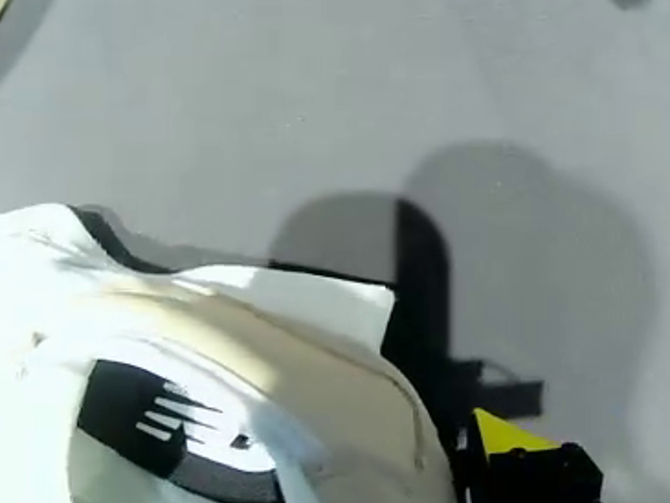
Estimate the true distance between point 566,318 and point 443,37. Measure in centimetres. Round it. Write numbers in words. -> thirteen centimetres
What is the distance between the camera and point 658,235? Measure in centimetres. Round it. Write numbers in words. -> thirteen centimetres
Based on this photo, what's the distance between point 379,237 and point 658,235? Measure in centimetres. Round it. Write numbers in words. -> twelve centimetres
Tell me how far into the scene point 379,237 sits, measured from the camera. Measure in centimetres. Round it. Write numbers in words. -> fifteen centimetres
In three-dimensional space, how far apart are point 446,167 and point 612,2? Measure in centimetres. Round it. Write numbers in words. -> fourteen centimetres
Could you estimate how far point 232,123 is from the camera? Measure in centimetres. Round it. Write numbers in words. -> sixteen centimetres
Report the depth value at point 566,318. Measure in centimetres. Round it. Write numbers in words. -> thirteen centimetres
